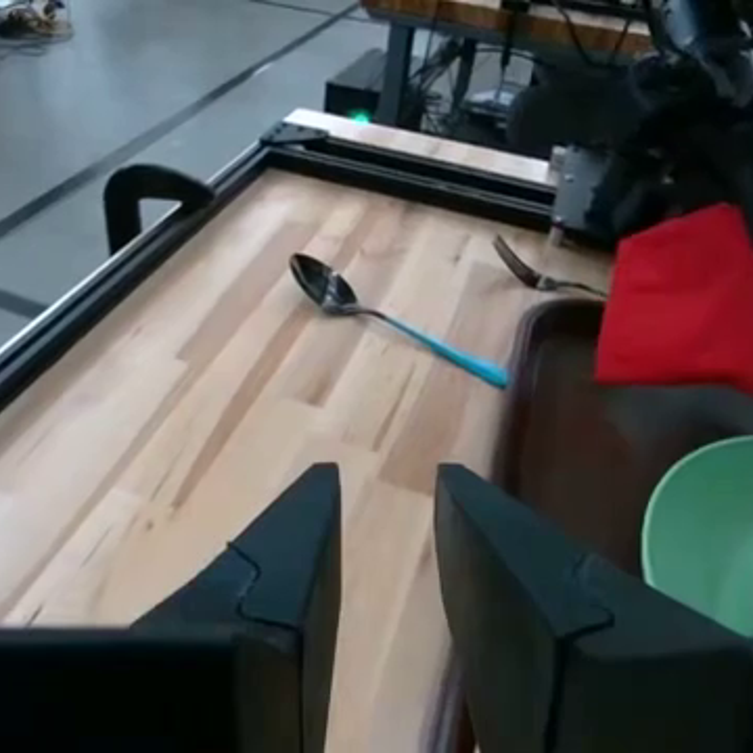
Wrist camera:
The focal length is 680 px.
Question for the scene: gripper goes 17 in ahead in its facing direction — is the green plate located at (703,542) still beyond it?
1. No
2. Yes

1

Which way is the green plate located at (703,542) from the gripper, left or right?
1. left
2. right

2

